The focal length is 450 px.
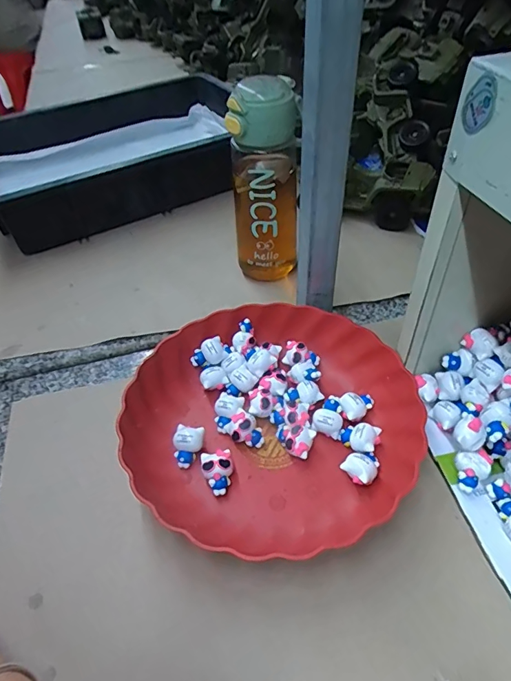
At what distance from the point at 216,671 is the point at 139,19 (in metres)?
2.197

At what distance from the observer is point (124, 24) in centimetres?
201.4

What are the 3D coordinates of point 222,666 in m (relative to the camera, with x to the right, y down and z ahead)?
(-0.021, 0.210, 0.291)

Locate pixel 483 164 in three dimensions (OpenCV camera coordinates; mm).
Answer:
(128, -99, 254)

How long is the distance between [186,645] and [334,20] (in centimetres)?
42.1

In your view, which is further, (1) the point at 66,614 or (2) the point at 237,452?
(2) the point at 237,452

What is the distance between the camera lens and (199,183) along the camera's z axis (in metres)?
0.707

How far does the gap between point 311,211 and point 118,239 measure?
1.219 feet

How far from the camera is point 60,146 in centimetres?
78.9

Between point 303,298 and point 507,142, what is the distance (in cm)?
25.0

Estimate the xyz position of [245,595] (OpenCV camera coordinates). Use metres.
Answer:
(-0.007, 0.180, 0.319)

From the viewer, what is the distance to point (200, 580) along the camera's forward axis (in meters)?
0.324

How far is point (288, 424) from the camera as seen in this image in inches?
15.60

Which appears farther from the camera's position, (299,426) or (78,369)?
(78,369)

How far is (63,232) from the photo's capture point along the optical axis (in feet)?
2.168

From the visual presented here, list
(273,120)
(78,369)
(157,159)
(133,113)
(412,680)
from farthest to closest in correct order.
(133,113)
(157,159)
(78,369)
(273,120)
(412,680)

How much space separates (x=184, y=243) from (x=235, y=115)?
0.776 ft

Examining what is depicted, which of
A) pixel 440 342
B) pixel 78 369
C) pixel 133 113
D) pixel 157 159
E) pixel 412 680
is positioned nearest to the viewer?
pixel 412 680

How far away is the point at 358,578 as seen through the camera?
323mm

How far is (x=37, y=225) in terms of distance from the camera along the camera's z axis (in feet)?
2.001

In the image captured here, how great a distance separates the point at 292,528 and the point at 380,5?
1.014 meters

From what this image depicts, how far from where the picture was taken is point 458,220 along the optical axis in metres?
0.299

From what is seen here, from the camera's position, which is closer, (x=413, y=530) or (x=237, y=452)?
(x=413, y=530)
